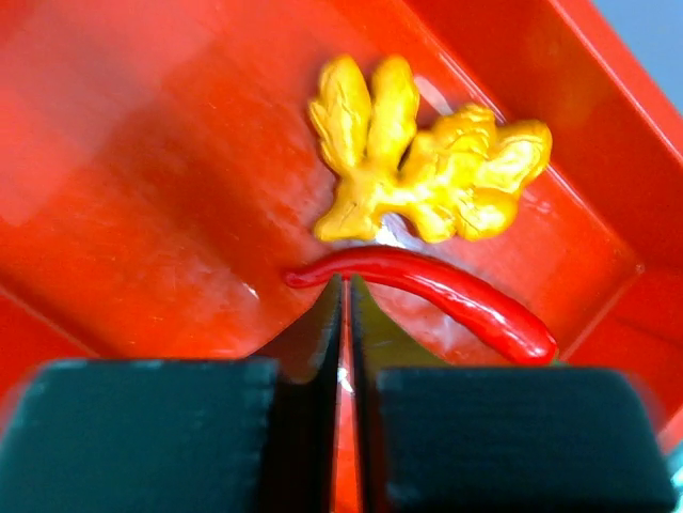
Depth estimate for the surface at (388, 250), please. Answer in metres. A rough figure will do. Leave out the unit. 0.22
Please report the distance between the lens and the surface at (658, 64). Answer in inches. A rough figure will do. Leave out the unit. 9
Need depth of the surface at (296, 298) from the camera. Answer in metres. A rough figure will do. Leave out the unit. 0.22
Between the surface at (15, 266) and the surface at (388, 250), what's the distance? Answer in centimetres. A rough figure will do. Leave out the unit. 18
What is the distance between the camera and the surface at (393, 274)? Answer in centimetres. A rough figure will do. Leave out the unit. 22
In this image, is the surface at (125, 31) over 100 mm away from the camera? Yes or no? yes
